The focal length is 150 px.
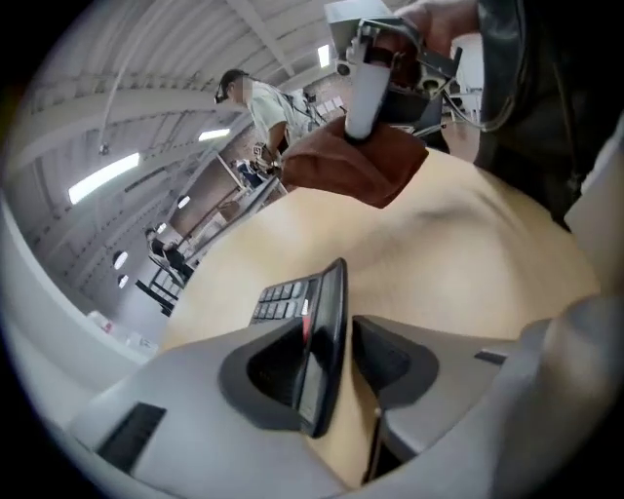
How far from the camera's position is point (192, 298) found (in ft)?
1.130

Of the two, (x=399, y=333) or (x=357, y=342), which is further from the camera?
(x=357, y=342)

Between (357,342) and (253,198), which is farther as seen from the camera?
(253,198)

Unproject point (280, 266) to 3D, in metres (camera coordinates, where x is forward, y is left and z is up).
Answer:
(0.220, 0.066, -0.035)

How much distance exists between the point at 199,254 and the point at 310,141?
1525mm

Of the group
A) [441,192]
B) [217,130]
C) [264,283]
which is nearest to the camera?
[441,192]

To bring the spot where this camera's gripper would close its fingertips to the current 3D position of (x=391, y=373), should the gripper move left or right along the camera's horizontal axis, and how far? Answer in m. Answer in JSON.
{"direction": "right", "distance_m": 0.024}

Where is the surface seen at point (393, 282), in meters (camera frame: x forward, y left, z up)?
(0.121, -0.063, -0.034)

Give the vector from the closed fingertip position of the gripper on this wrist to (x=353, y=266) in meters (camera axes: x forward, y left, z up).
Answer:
(0.045, -0.025, 0.029)

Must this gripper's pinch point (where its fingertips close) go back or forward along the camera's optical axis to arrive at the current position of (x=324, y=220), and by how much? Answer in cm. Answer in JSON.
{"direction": "forward", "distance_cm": 13.9}

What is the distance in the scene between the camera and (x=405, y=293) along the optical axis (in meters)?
0.109

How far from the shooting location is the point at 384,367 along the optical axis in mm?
58

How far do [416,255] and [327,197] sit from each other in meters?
0.233

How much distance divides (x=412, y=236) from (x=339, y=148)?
0.113 metres

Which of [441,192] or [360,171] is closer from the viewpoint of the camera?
[360,171]

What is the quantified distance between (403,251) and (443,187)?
0.120m

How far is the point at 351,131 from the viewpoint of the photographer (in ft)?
0.357

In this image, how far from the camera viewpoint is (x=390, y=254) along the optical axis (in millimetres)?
141

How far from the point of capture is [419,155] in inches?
4.00

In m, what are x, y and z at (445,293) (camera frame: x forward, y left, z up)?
(0.090, -0.094, -0.038)

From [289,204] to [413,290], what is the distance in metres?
0.384

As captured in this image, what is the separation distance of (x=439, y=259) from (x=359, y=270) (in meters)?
0.077

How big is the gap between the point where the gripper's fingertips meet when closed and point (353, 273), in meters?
0.051

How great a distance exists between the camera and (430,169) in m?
0.194

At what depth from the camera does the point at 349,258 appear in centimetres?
16.5

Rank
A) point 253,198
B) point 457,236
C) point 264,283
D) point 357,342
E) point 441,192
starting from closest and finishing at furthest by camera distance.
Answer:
point 357,342 → point 457,236 → point 441,192 → point 264,283 → point 253,198

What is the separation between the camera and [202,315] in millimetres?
249
